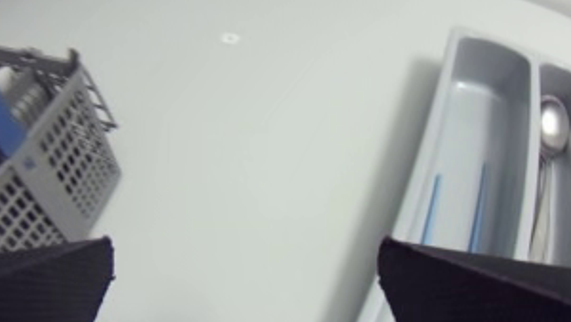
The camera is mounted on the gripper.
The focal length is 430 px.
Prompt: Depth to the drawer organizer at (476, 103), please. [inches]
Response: Depth: 15.5 inches.

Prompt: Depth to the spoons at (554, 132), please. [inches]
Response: Depth: 13.7 inches.

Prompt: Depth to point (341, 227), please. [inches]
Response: Depth: 12.4 inches.

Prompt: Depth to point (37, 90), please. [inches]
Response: Depth: 10.8 inches.

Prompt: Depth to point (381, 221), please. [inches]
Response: Depth: 12.5 inches.

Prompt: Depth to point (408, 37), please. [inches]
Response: Depth: 18.3 inches.

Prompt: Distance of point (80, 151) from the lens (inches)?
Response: It's 10.7 inches away.

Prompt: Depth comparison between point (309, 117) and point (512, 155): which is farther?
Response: It would be point (309, 117).

